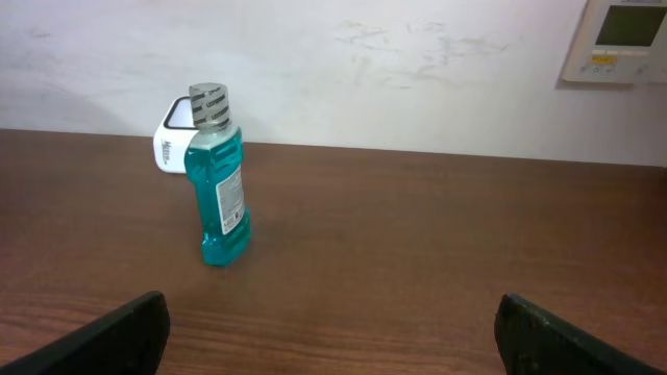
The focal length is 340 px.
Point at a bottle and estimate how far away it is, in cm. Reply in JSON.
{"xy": [214, 154], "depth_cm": 28.7}
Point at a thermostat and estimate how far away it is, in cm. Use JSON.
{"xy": [619, 46], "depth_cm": 51.2}
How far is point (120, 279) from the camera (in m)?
0.33
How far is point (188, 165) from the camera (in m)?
0.29
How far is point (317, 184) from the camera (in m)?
0.51
